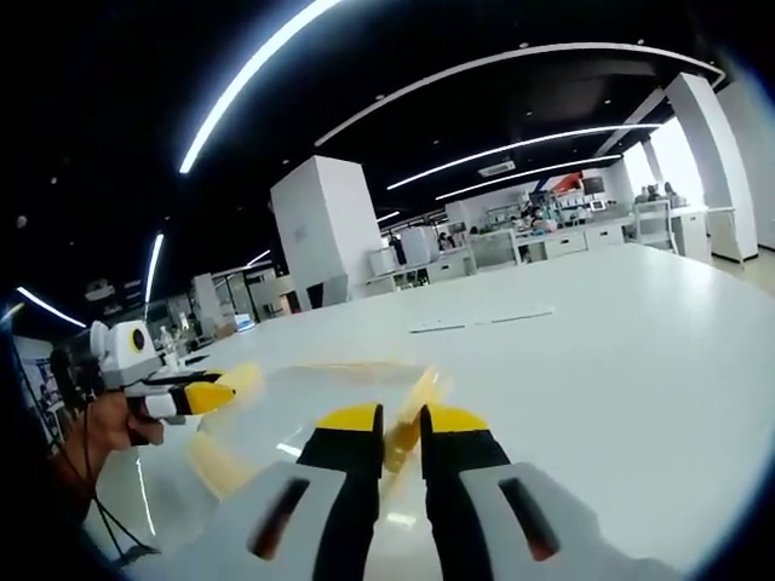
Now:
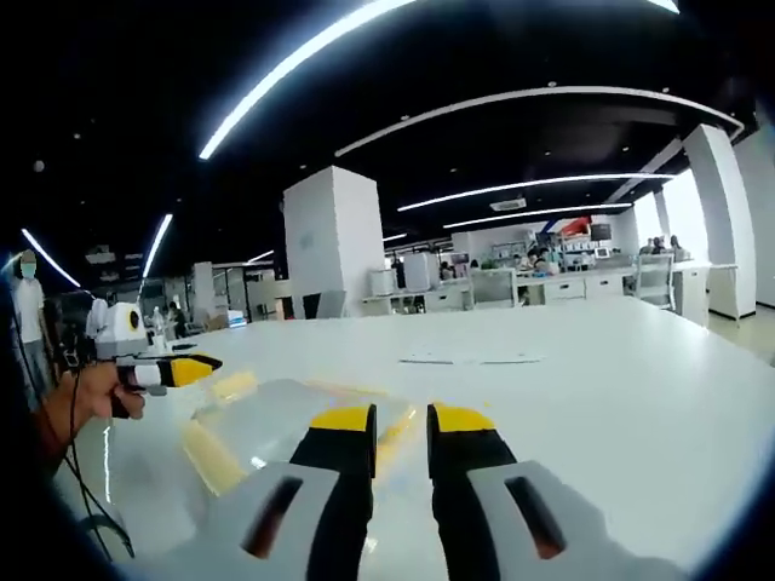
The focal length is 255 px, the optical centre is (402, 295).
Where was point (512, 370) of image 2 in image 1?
[524, 325]
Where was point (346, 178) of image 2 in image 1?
[331, 166]
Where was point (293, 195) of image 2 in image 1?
[280, 191]
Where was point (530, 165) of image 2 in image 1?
[513, 127]
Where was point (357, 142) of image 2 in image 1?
[336, 128]
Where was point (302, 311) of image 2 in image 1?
[307, 303]
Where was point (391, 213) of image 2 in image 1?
[381, 193]
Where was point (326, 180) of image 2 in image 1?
[311, 172]
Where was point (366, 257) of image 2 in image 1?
[362, 239]
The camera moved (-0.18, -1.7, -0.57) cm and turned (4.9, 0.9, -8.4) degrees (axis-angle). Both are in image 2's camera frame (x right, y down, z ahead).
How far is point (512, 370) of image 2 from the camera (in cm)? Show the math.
In image 1: (524, 325)
Lens distortion: too large to triangulate
Depth ~ 40.2 cm
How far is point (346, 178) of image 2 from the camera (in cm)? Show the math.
In image 1: (331, 166)
Lens distortion: too large to triangulate
Depth ~ 331.5 cm
